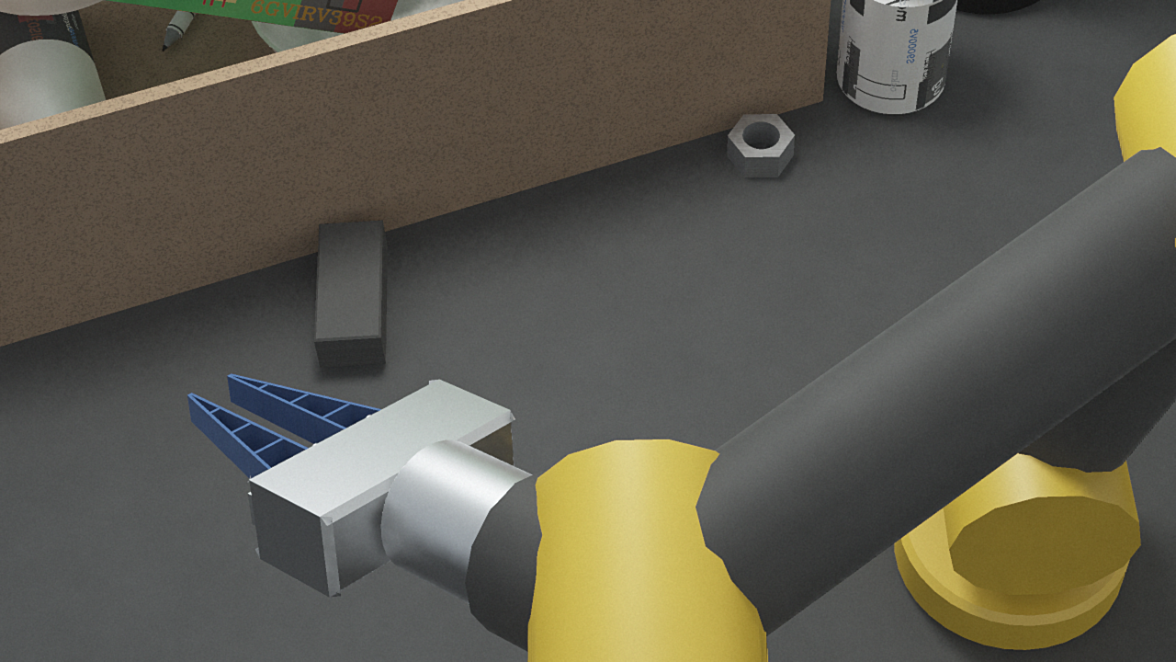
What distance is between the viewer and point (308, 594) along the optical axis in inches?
46.02

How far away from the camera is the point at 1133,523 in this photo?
104.5 cm

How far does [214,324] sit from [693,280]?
30.6 cm

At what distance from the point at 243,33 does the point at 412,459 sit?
61.6 centimetres

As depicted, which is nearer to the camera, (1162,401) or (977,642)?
(1162,401)

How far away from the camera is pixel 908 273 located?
4.253 ft

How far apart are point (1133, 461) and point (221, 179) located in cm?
57.4

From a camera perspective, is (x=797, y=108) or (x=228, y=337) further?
(x=797, y=108)

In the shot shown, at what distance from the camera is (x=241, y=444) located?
0.979 m

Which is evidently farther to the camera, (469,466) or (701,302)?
(701,302)

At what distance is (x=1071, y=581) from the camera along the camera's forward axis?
3.577ft

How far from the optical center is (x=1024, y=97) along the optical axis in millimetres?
1386

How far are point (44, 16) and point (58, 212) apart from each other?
0.674 ft

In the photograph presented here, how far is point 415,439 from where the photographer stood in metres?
0.951

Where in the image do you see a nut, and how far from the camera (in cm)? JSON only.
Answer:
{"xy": [763, 133], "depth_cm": 136.2}

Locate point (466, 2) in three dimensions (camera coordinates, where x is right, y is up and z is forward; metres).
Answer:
(-0.073, 0.197, 1.218)

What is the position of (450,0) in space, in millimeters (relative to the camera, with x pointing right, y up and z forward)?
(-97, 233, 1434)

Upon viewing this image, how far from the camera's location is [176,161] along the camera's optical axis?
1.220 metres
